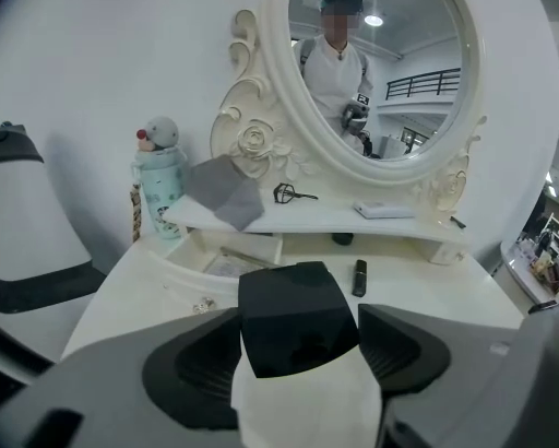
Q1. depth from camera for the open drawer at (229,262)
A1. 0.261 metres.

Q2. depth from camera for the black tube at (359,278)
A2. 0.253 metres.

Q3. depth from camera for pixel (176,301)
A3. 0.178 metres.

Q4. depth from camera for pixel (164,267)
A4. 0.169 metres.

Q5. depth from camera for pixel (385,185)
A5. 0.319 metres.

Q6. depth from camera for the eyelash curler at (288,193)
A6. 0.292 metres.

